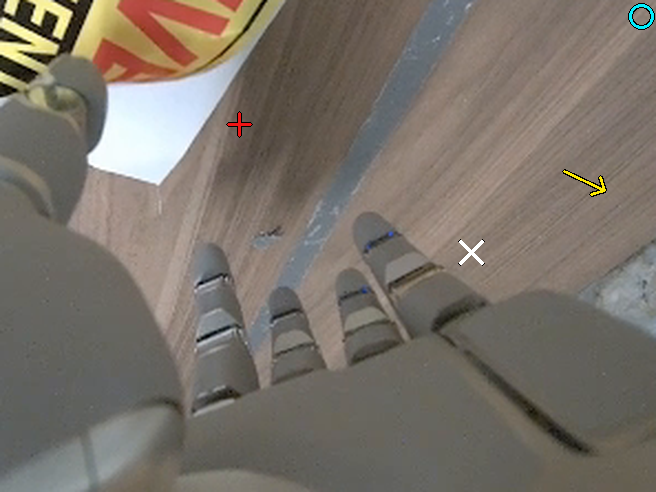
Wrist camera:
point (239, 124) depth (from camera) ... 226 mm
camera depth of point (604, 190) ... 345 mm
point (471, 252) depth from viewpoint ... 364 mm
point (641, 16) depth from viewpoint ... 248 mm
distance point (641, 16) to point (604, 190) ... 119 mm
